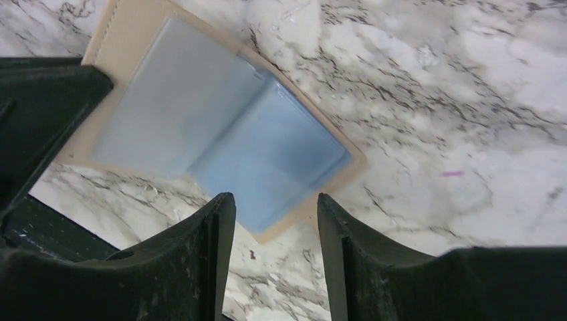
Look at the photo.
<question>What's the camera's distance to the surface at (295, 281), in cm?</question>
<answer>23.2 cm</answer>
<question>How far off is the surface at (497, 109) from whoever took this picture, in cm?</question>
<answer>14.1 cm</answer>
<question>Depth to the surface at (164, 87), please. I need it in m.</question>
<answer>0.144 m</answer>
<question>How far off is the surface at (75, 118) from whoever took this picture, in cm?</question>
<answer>13.1 cm</answer>
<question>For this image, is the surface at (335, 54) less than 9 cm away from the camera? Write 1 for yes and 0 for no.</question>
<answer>0</answer>
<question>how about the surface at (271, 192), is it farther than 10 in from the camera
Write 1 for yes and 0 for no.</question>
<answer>0</answer>
